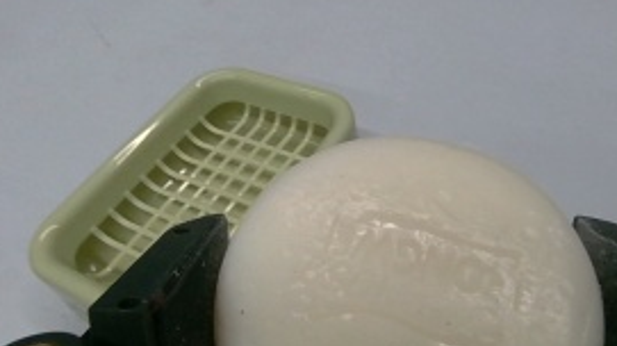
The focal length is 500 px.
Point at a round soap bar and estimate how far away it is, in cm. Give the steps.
Location: (408, 303)
Edges: (217, 320), (602, 320)
Size in the image = 602 - 217 = 385 px
Physical size ≈ 6.4 cm
Distance from the camera = focal length · physical size / size in the image = 500 · 6.4 / 385 = 8.3 cm
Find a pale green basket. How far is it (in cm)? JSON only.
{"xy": [249, 121], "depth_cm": 22.8}
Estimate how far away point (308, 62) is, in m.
0.276
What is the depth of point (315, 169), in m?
0.093
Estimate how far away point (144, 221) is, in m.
0.198
